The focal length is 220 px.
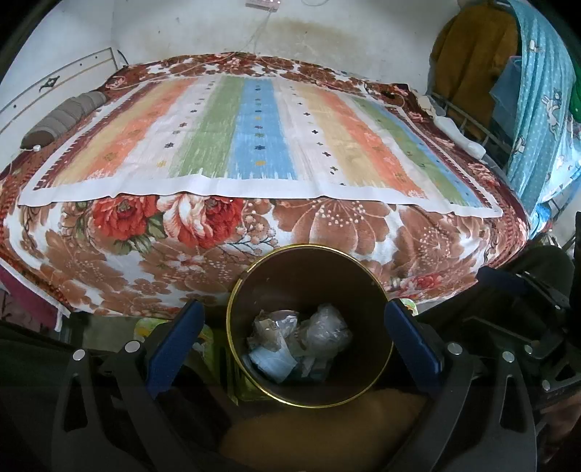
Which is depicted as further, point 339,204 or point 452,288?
point 452,288

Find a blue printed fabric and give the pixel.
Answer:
(537, 120)

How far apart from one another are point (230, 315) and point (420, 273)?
16.34 inches

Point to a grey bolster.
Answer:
(62, 120)

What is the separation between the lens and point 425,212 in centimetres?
40.1

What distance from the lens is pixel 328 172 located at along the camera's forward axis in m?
0.406

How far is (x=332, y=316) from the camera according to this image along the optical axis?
1.304 feet

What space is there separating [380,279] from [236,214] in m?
0.323

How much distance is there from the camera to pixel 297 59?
1.008 meters

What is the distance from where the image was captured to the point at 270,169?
0.374m

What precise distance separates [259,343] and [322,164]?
0.376m

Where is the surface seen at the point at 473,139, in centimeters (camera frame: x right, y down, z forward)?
(103.6, -58.0, 87.5)

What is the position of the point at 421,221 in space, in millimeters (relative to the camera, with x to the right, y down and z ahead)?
(253, -38, 392)

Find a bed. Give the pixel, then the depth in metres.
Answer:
(327, 232), 0.346 metres

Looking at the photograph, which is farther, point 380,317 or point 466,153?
point 466,153

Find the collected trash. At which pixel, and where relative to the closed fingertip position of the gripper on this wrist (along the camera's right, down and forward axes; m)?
(301, 341), offset (0.016, 0.160, 0.267)

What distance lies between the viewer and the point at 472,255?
0.454 m

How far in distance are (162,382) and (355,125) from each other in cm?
75.9

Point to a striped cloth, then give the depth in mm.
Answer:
(254, 134), 456 mm

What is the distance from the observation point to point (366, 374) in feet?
0.895

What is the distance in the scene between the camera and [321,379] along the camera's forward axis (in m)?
0.373

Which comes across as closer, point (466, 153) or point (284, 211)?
point (284, 211)
